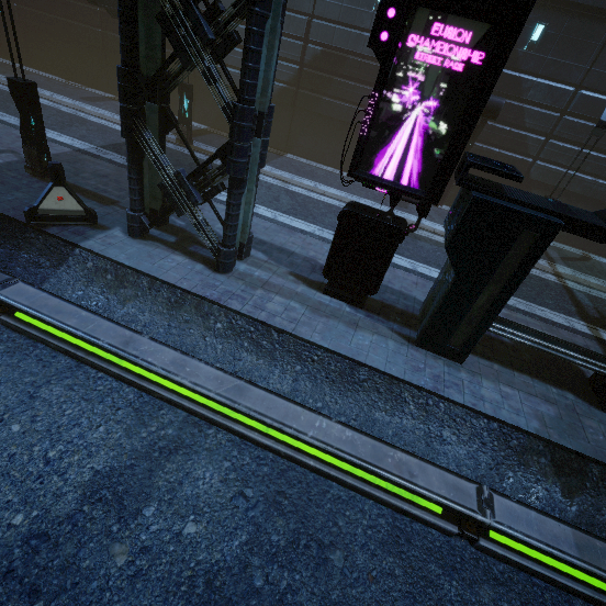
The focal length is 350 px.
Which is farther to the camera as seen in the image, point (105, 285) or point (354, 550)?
point (105, 285)

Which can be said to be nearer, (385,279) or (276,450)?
(276,450)

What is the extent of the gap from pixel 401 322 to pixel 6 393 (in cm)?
833

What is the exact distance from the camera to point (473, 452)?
22.7ft

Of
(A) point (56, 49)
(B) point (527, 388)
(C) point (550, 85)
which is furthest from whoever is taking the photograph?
(A) point (56, 49)

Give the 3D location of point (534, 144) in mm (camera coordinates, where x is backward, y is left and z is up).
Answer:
(-16702, -10441, 7130)

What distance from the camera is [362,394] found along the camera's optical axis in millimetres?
7298

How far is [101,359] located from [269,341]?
339cm

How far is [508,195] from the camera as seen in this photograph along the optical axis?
21.5 feet

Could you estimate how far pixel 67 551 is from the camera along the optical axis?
4413 mm

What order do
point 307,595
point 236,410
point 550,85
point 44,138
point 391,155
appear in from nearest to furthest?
point 307,595 < point 236,410 < point 391,155 < point 44,138 < point 550,85

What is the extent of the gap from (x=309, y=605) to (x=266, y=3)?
30.1 feet

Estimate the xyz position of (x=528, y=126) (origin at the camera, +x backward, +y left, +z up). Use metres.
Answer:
(-16.46, -10.03, 7.80)

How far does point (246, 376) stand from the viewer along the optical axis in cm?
739

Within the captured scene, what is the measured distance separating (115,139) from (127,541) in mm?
15710

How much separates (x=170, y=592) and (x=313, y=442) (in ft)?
9.22

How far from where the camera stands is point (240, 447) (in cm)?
625

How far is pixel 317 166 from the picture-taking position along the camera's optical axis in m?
19.5

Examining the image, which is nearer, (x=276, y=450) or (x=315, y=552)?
(x=315, y=552)

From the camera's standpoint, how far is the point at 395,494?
603cm

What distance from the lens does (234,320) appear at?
7744 millimetres

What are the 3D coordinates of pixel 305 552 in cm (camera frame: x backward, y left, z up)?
(-512, -4, -378)

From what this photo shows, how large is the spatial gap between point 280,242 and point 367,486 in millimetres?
7299
